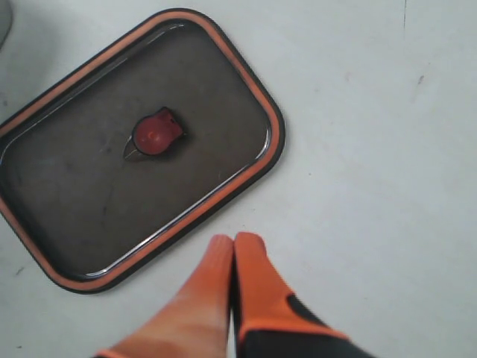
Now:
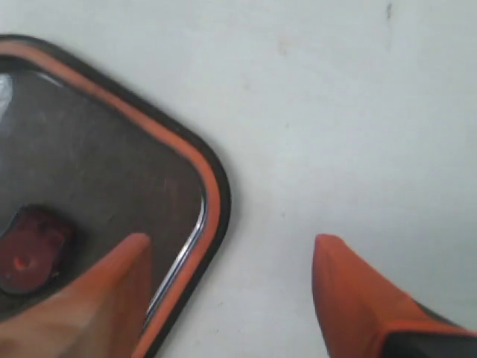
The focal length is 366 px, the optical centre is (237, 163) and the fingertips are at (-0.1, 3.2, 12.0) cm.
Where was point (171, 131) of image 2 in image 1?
[263, 95]
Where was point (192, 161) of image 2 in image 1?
[269, 116]
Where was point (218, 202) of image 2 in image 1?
[276, 146]
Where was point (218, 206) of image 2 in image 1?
[274, 149]
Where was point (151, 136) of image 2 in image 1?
[252, 93]
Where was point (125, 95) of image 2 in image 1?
[247, 66]
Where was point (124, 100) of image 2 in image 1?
[245, 70]
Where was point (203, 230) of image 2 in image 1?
[260, 160]
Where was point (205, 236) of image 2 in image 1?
[259, 163]
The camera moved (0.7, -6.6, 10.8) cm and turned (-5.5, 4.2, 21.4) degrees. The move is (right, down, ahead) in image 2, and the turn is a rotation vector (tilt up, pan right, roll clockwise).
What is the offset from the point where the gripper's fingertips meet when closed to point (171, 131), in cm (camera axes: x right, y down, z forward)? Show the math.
In image 1: (263, 95)
Lens distortion: small
Corrected for the turn = (263, 95) rotated by (5.5, -4.2, -21.4) degrees = (203, 59)
Disparity in y = 59 - 131 = -72 px
Pixels from centre = 59 - 163 = -104 px
Depth = (focal length · move down - pixels from centre · move ahead) / disparity = (366 · (-6.6) - (-104) · 10.8) / (-72) = (-2415.6 - (-1123.2)) / (-72) = -1292.4 / (-72) = 18.0 cm
Right of the camera = (x - centre x) · depth / focal length = (171 - 237) · 18.0 / 366 = -3.2 cm
Down from the camera = (y - centre y) · depth / focal length = (131 - 163) · 18.0 / 366 = -1.6 cm
Offset = (right, down, depth) - fingertips = (-3.2, -1.6, 18.0) - (-0.1, 3.2, 12.0) = (-3.1, -4.8, 6.0) cm
If I closed now, would that point be between the fingertips? no
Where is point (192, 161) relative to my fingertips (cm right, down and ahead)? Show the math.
In image 1: (269, 116)
Lens distortion: small
Corrected for the turn = (269, 116) rotated by (5.5, -4.2, -21.4) degrees = (217, 77)
Disparity in y = 77 - 161 = -84 px
Pixels from centre = 77 - 163 = -86 px
Depth = (focal length · move down - pixels from centre · move ahead) / disparity = (366 · (-6.6) - (-86) · 10.8) / (-84) = (-2415.6 - (-928.8)) / (-84) = -1486.8 / (-84) = 17.7 cm
Right of the camera = (x - centre x) · depth / focal length = (192 - 237) · 17.7 / 366 = -2.2 cm
Down from the camera = (y - centre y) · depth / focal length = (161 - 163) · 17.7 / 366 = -0.1 cm
Offset = (right, down, depth) - fingertips = (-2.2, -0.1, 17.7) - (-0.1, 3.2, 12.0) = (-2.1, -3.3, 5.7) cm
If I closed now, would that point be between the fingertips? no
